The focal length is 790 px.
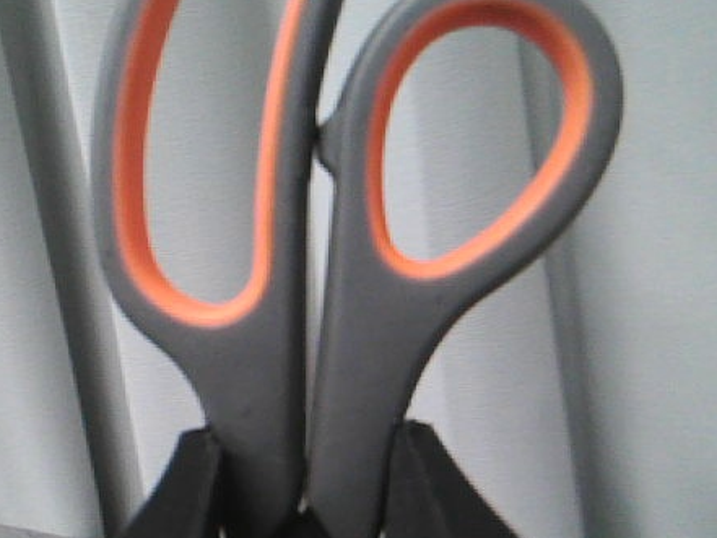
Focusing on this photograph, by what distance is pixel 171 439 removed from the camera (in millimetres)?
440

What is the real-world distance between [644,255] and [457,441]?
0.12 m

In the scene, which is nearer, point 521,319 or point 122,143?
point 122,143

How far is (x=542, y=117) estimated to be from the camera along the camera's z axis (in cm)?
36.9

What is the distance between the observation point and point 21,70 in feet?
1.38

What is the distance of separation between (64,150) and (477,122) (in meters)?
0.23

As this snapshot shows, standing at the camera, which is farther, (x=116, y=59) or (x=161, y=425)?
(x=161, y=425)

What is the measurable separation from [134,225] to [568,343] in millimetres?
310

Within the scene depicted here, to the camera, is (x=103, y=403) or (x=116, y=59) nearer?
(x=116, y=59)

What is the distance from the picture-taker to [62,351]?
0.45 m

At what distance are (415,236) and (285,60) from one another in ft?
0.76

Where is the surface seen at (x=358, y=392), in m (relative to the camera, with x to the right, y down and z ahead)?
(0.000, 0.019, 0.125)

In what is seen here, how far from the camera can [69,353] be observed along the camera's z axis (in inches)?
18.03

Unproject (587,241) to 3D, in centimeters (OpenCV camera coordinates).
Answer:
(10.7, -1.3, 38.2)

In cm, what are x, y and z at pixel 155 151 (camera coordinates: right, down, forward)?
(-10.0, -5.8, 38.8)

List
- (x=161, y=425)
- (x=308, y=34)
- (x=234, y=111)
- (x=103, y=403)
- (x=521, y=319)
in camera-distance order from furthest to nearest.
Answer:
(x=103, y=403) > (x=161, y=425) > (x=234, y=111) > (x=521, y=319) > (x=308, y=34)

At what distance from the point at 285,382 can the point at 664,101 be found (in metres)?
0.28

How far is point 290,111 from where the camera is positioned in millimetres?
121

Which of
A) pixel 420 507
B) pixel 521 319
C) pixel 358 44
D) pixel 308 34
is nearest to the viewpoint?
pixel 420 507

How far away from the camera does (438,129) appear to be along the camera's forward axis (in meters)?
0.33

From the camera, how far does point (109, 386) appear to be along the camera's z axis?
46.9 centimetres

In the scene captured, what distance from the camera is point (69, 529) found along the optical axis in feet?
1.57

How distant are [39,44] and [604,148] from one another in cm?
37.4
